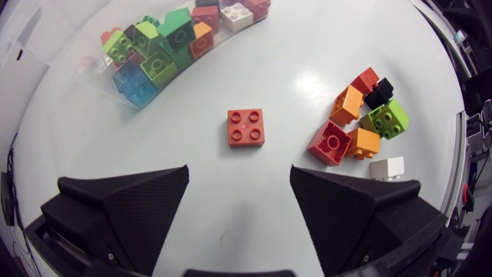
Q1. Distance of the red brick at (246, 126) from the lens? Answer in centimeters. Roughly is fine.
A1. 15

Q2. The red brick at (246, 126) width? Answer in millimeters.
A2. 32

